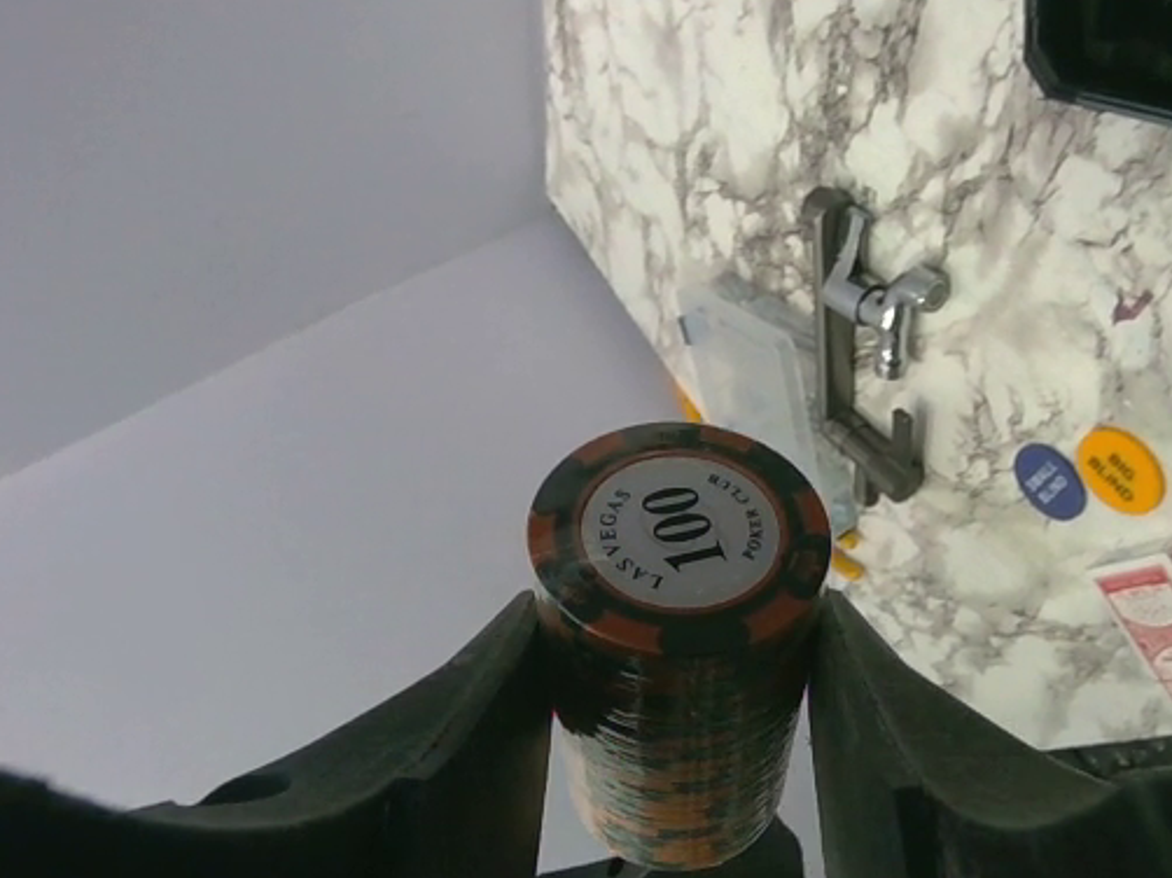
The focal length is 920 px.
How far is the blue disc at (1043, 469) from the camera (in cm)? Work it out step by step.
Real span ≈ 4.8 cm
Opposite edges: (1030, 443), (1068, 518)
Apparent span = sqrt((1068 - 1030)^2 + (518 - 443)^2) = 84 px
Depth = focal length * real span / apparent span = 920 * 4.8 / 84 = 52.6 cm
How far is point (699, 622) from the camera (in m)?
0.108
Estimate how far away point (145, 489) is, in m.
0.858
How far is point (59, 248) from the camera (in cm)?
67.8
